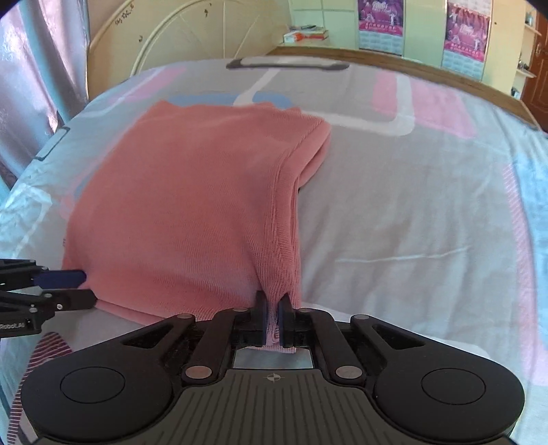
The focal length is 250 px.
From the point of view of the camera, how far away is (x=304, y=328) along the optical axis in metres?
0.10

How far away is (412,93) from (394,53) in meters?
2.01

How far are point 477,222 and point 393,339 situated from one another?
16.7 centimetres

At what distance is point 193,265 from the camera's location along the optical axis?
13.9 cm

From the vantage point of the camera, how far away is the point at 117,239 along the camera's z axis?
15.1cm

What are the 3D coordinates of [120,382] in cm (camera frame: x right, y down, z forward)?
(-3.6, 3.4, 4.5)

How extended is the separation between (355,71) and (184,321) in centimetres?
41.1

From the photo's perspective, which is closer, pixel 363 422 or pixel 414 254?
pixel 363 422

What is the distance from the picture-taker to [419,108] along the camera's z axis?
0.26 m

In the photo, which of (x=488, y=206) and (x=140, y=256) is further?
(x=488, y=206)

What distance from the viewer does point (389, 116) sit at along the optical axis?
0.25 m

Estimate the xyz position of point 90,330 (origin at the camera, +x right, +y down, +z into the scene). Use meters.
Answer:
(-0.148, 0.076, 0.158)

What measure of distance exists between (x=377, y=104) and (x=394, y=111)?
2.4 centimetres

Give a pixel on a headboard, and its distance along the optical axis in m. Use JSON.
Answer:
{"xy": [191, 30], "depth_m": 0.843}

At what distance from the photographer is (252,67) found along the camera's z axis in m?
0.38

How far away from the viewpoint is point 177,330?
0.244 feet

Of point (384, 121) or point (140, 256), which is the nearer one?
point (140, 256)

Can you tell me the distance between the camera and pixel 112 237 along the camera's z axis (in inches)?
6.00
